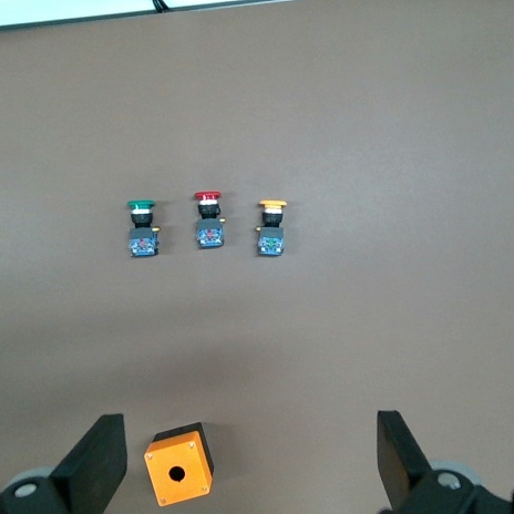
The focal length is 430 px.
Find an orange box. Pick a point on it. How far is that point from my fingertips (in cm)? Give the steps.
Where the fingertips would meet: pixel (251, 420), depth ~ 16.4 cm
Orange box: pixel (178, 463), depth ~ 58.2 cm
Forward = object depth - fingertip depth = 58.2 - 16.4 = 41.8 cm
Right of the fingertips ~ -12.7 cm
Down from the fingertips ~ 21.2 cm
Straight-line distance = sqrt(forward**2 + right**2 + down**2) = sqrt(41.8**2 + (-12.7)**2 + 21.2**2) = 48.6 cm
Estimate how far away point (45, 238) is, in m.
0.62
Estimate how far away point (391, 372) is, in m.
0.65
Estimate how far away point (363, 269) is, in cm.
63.8
